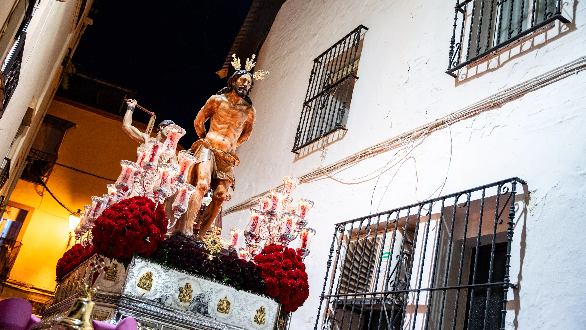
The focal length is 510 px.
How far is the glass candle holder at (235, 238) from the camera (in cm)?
595.3
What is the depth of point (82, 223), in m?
4.957
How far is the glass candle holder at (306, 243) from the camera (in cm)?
494.1
